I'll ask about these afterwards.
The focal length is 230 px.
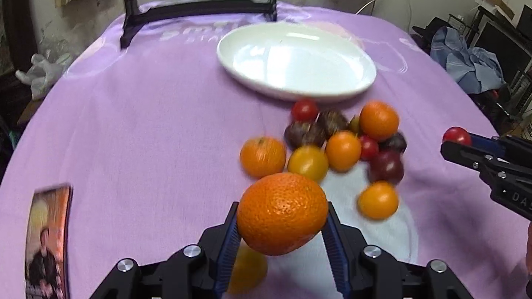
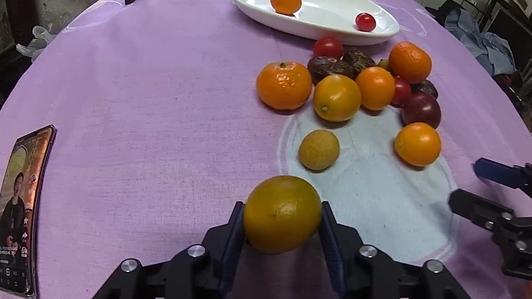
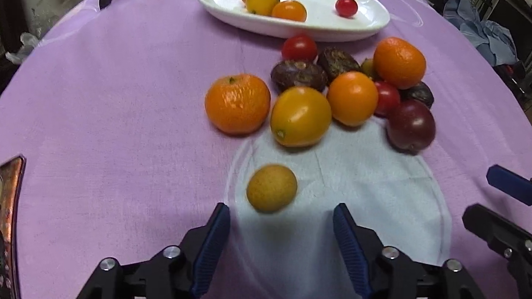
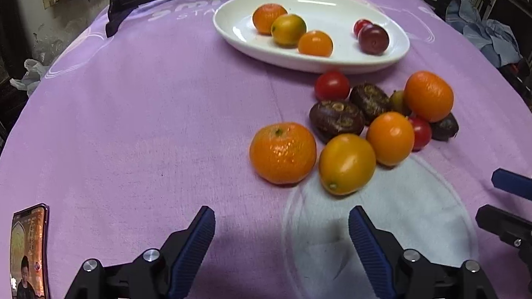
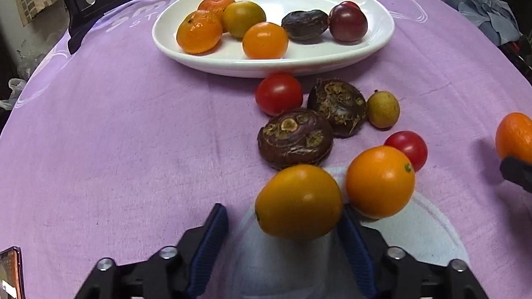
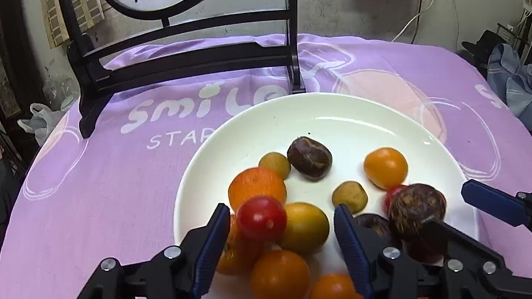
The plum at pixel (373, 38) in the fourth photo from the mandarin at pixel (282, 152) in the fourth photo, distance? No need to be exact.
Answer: 8 in
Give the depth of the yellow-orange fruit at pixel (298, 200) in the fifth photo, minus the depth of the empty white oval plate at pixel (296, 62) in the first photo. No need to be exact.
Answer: -10 in
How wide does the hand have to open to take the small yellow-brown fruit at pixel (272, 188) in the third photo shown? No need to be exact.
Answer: 1 in
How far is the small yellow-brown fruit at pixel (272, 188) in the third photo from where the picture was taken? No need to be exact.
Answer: 4 in
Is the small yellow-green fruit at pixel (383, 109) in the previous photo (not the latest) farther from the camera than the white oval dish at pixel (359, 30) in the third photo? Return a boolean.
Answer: False
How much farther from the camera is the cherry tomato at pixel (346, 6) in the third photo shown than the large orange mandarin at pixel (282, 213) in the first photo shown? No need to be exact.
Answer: 6 in
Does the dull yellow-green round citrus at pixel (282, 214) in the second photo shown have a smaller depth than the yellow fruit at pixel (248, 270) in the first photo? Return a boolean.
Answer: True
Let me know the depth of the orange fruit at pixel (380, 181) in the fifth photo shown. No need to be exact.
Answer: 4 in
